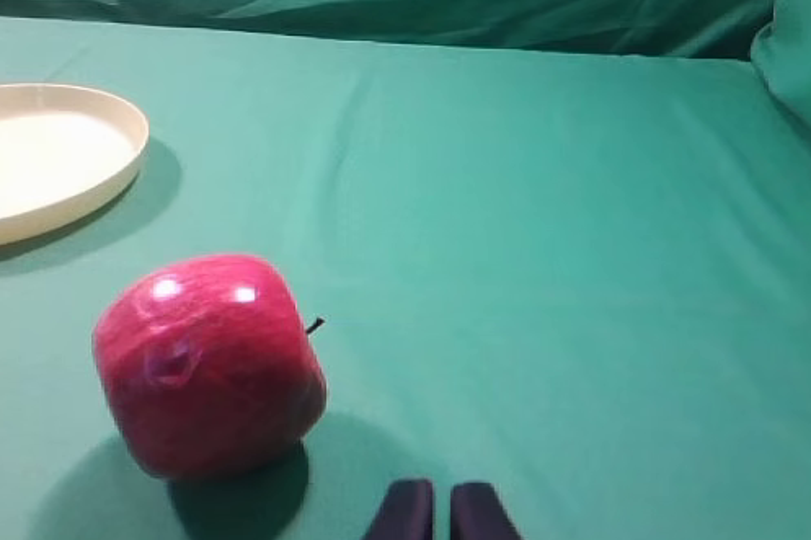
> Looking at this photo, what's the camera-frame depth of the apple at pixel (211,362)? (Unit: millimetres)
roughly 251 millimetres
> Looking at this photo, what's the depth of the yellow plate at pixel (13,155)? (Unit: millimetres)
roughly 483 millimetres
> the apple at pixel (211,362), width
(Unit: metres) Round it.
roughly 0.07 metres
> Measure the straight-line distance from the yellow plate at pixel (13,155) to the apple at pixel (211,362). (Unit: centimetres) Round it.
roughly 31 centimetres
